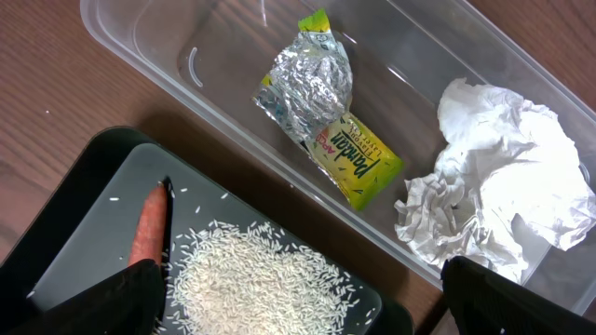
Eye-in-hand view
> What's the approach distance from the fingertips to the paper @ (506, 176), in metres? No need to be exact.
0.11 m
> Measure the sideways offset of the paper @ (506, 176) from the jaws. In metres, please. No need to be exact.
right: 0.14 m
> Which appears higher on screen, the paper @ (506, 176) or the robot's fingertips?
the paper @ (506, 176)
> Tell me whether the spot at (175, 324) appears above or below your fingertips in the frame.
below
